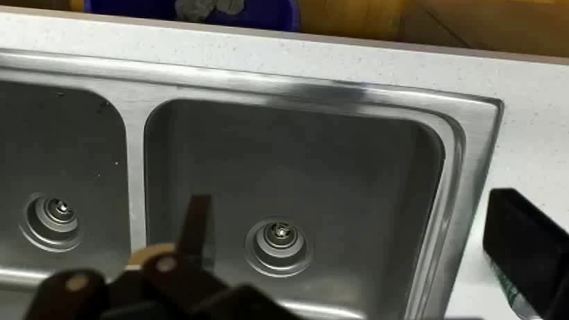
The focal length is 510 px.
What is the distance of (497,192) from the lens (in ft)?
0.524

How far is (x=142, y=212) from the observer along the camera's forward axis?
2.102ft

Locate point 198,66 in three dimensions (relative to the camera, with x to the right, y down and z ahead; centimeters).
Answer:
(-10.3, -11.1, 59.6)

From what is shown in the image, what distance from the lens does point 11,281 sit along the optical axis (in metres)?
0.829

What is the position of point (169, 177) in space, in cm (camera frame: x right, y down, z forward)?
(-16.7, 2.5, 72.9)

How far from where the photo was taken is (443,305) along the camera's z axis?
2.168 ft

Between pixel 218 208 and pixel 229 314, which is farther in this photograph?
pixel 218 208

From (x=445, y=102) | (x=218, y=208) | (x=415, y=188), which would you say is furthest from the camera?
(x=218, y=208)

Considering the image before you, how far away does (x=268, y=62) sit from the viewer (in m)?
0.592

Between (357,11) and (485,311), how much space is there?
902 millimetres

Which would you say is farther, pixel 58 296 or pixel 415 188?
pixel 415 188

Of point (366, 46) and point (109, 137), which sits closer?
point (366, 46)

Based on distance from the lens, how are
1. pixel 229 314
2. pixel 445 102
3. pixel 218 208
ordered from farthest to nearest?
pixel 218 208 > pixel 445 102 > pixel 229 314

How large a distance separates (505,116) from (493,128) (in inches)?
0.79

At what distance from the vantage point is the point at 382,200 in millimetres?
751

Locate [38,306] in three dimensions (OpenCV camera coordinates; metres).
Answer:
(-0.049, 0.029, 0.098)

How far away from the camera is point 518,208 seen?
0.147 m

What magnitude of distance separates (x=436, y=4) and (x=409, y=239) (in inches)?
28.39

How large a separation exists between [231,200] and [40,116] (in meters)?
0.302

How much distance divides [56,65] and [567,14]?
3.626ft

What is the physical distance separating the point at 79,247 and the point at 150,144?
0.976 ft

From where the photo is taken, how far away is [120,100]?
1.953 ft

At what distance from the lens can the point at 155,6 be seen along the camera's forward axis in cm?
102.3
